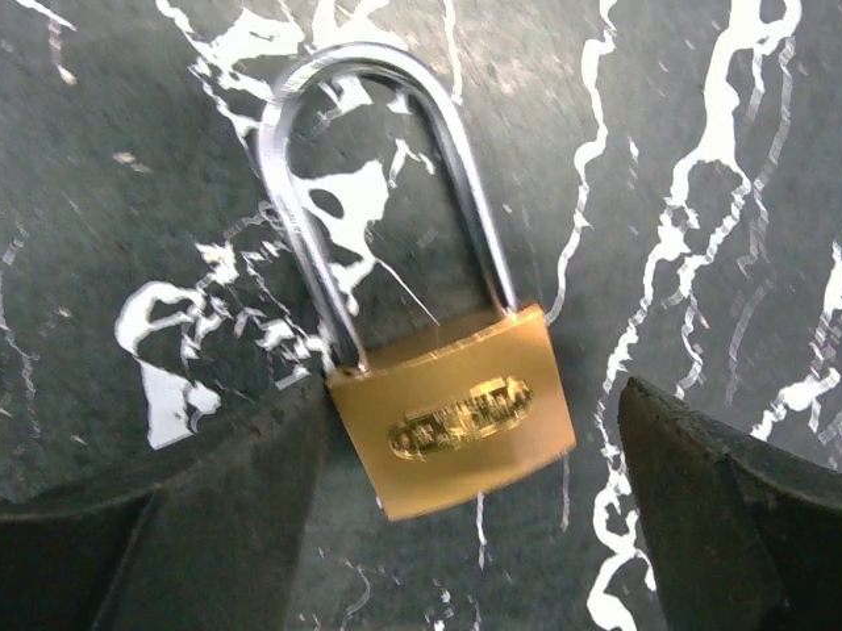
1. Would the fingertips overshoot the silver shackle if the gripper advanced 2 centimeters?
nope
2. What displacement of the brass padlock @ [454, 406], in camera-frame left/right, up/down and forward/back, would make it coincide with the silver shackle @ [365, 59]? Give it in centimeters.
left 1.9, up 7.9, back 1.6
